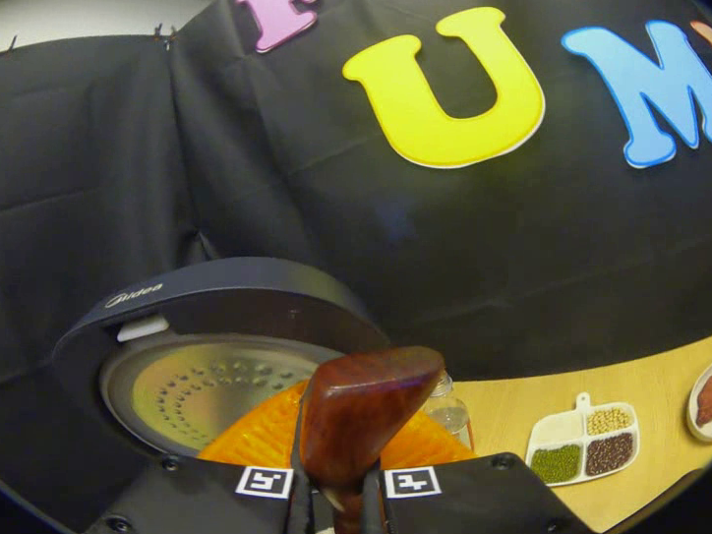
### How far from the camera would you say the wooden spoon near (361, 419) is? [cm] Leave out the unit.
6.6

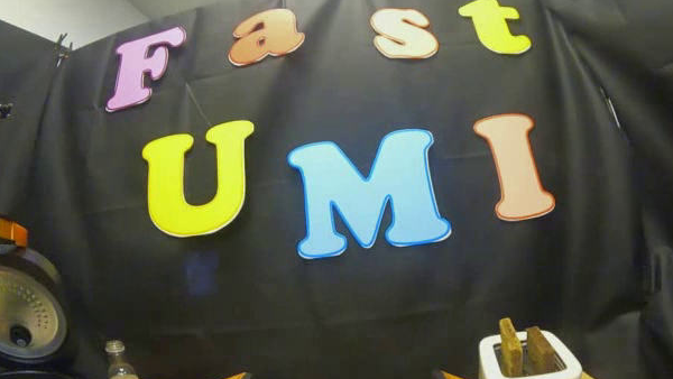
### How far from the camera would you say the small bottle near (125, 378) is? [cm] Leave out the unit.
51.0

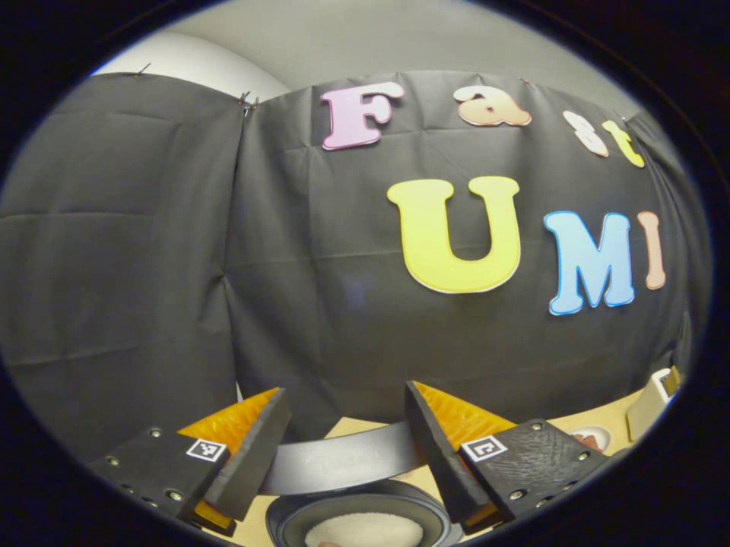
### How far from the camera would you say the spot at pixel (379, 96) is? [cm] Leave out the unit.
63.1

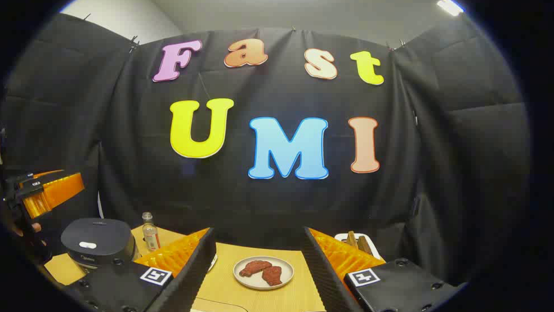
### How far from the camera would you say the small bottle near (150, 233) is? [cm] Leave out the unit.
48.8

